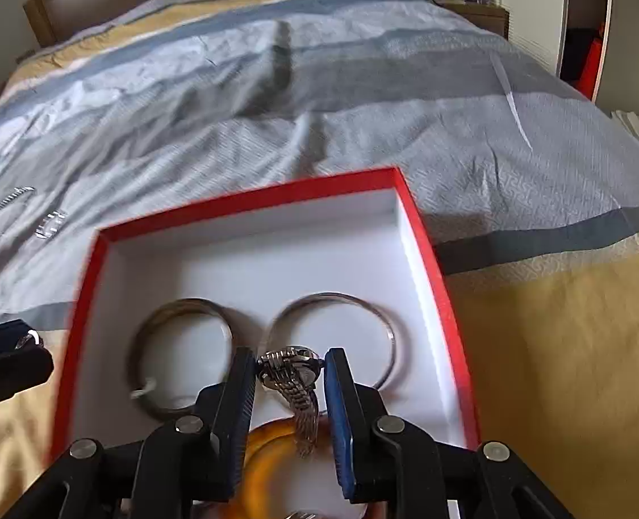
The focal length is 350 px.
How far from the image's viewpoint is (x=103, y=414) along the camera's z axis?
168 mm

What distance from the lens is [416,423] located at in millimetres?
152

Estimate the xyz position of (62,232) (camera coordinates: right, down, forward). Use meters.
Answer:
(-0.255, -0.029, 0.282)

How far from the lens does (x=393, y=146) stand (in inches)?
10.65

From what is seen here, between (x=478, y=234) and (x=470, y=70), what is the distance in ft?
0.898

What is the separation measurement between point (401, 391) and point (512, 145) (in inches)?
8.83

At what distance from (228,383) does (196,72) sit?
0.539 metres

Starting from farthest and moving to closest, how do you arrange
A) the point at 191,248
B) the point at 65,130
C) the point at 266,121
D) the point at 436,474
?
the point at 65,130, the point at 266,121, the point at 191,248, the point at 436,474

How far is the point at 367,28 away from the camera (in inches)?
20.56

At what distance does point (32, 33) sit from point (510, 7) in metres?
2.492

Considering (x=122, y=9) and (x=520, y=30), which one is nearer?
(x=520, y=30)

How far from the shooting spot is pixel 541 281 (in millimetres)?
179

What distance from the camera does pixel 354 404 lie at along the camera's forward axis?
0.287 feet

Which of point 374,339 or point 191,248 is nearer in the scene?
point 374,339

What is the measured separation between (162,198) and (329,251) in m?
0.156

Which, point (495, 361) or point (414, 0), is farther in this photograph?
point (414, 0)

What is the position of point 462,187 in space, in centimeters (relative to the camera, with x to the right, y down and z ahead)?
(10.2, -5.1, 23.1)

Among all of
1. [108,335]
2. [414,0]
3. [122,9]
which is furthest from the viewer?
[122,9]

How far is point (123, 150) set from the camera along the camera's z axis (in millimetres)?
350

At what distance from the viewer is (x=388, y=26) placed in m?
0.514

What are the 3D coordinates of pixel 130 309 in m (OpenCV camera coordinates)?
(-0.127, 0.033, 0.211)

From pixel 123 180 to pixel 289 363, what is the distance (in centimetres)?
28.9

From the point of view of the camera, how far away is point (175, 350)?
0.626 feet
